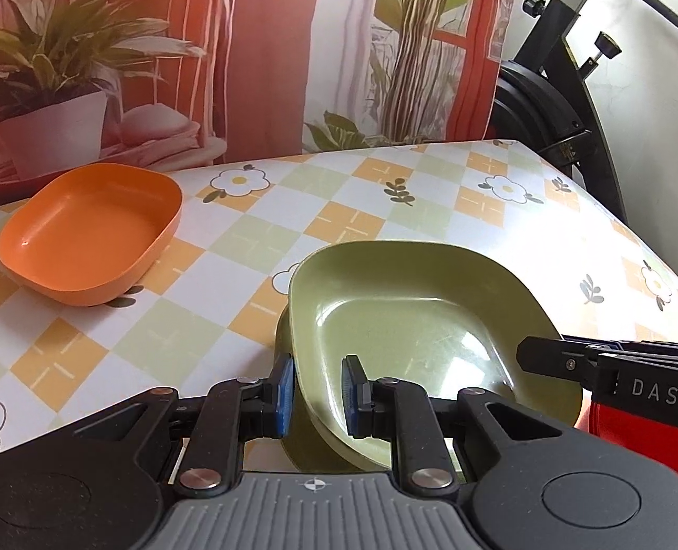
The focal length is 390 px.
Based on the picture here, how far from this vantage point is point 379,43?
0.499m

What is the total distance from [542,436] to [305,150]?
55.1 cm

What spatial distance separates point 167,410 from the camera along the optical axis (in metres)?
0.083

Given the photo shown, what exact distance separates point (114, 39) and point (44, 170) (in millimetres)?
179

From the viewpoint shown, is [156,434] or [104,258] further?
[104,258]

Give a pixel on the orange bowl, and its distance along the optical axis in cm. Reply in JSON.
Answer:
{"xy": [92, 235], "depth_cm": 28.3}

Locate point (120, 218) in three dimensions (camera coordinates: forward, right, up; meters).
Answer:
(0.303, -0.189, 0.049)

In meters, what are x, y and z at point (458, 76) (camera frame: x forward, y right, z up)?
(0.602, 0.213, 0.344)

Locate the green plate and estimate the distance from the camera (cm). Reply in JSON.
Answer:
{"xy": [408, 330], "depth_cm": 21.5}

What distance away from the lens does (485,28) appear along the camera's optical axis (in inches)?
21.94

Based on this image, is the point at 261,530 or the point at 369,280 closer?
the point at 261,530

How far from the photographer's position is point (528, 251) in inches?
14.42

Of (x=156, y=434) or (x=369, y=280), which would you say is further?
(x=369, y=280)

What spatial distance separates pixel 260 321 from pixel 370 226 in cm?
14.2

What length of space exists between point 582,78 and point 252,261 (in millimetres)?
735

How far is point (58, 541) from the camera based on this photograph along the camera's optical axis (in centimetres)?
3.6

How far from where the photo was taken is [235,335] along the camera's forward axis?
253 mm

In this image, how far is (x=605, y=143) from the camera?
62.1 centimetres

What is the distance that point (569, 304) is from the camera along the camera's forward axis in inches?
12.70
